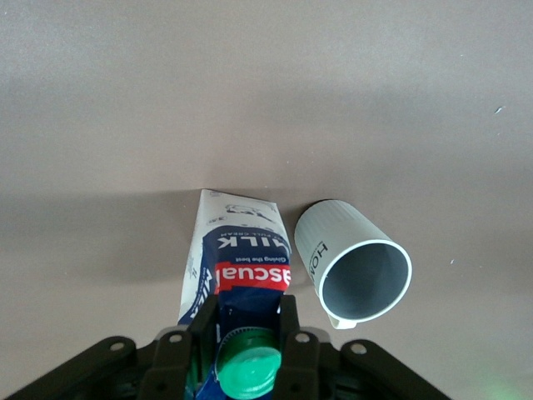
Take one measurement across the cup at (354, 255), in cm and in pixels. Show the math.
True size ~ 11.9 cm
Edge pixels: (330, 200), (380, 315)
Size in the image = sqrt((380 - 330)**2 + (315 - 200)**2) = 125 px
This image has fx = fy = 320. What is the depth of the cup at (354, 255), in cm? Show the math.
Distance from the camera = focal length * true size / size in the image = 320 * 11.9 / 125 = 30.5 cm
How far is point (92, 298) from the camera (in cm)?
33.5
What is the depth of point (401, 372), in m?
0.097
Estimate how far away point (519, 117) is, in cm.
34.6
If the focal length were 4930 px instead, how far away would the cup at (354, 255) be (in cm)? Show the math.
Distance from the camera = focal length * true size / size in the image = 4930 * 11.9 / 125 = 469.3 cm
